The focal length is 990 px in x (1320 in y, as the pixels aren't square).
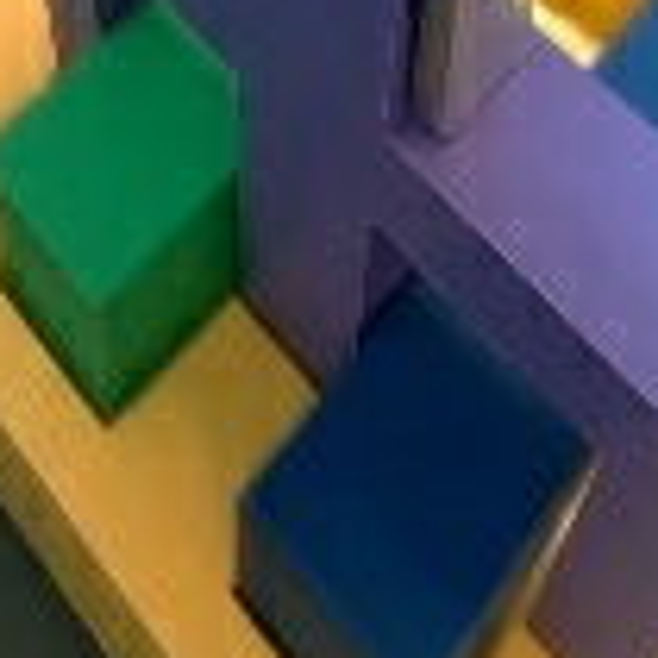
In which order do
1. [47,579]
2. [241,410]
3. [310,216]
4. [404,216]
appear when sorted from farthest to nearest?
[47,579], [241,410], [310,216], [404,216]

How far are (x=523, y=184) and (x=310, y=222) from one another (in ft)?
0.140

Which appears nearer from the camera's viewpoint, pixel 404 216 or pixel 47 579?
pixel 404 216

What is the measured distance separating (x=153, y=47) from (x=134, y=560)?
0.074 m

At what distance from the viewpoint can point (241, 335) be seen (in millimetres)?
201

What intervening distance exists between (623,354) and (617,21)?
0.540ft

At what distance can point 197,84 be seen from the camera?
190 millimetres

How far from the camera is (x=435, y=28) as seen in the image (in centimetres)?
12.6

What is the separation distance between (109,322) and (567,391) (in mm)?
79

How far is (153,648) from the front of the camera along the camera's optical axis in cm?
18.1

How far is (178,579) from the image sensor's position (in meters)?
0.180

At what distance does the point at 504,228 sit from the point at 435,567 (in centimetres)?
4.2

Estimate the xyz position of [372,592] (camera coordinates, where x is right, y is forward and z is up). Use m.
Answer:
(0.007, 0.152, -0.029)

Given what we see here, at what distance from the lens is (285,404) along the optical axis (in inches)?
7.72

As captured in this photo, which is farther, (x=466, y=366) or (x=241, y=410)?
(x=241, y=410)

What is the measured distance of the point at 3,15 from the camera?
23.1 cm

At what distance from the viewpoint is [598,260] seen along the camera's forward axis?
135 millimetres

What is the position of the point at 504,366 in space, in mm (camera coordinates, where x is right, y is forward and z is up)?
(30, 169, -4)

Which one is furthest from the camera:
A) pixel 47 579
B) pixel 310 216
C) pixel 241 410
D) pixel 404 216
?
pixel 47 579

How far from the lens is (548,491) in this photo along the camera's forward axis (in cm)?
16.1

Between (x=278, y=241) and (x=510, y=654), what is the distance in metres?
0.069

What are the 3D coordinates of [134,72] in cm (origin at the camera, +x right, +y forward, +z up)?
(-3.8, 19.0, 3.8)
